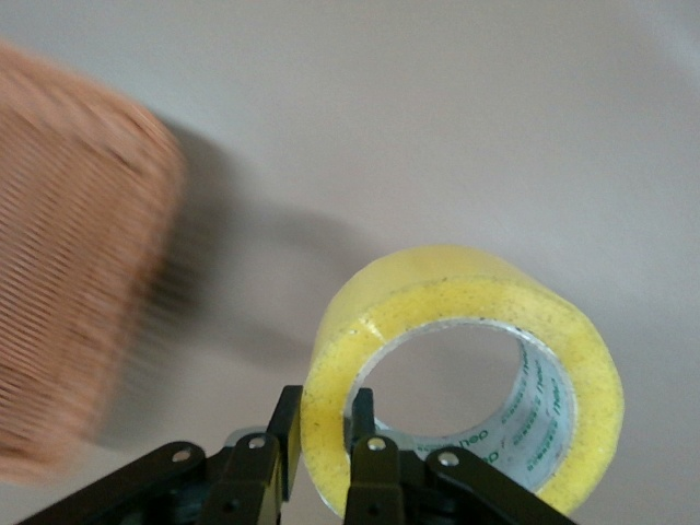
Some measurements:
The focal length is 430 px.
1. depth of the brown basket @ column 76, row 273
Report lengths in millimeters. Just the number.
299
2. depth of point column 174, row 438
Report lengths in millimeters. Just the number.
323
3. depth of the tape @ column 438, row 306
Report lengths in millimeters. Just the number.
130
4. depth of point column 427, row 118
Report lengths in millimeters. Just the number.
299
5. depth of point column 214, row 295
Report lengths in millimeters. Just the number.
309
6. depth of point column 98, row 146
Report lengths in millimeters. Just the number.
282
